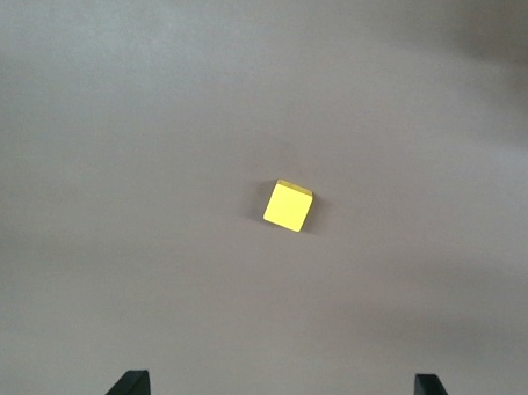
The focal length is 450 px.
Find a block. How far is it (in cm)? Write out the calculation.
Pixel: (288, 205)
Opposite edges: (281, 226), (297, 185)
Apparent span = sqrt((297 - 281)^2 + (226 - 185)^2) = 44 px
Physical span ≈ 5.6 cm
Depth = focal length * physical span / apparent span = 450 * 5.6 / 44 = 57.3 cm
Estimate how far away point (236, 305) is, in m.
0.652
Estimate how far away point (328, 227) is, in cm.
62.7
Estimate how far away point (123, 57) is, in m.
0.576
